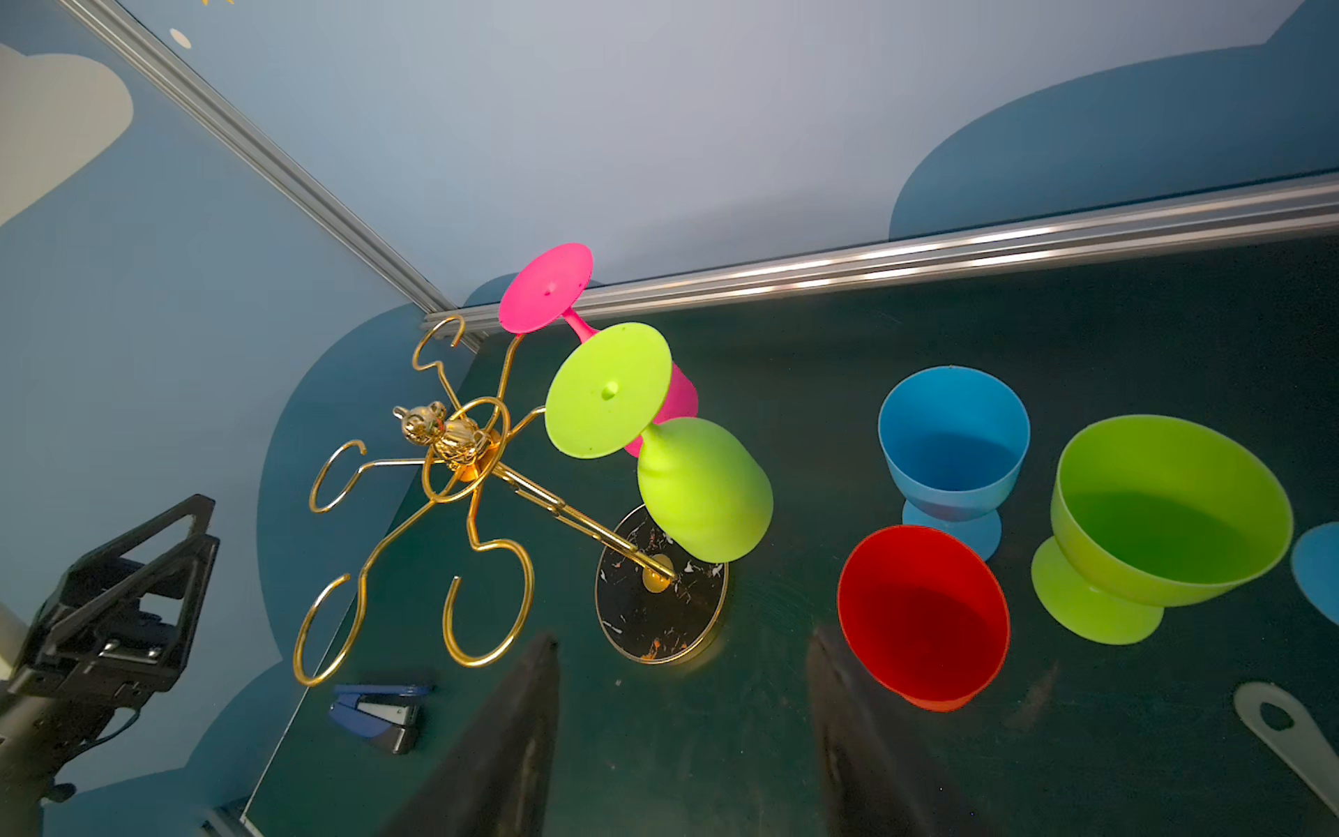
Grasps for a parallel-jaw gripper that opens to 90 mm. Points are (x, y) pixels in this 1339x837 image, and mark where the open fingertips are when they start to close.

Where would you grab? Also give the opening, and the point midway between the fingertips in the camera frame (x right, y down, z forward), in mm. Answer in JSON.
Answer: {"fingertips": [[882, 465], [1027, 474]], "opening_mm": 90, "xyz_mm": [199, 59, 340]}

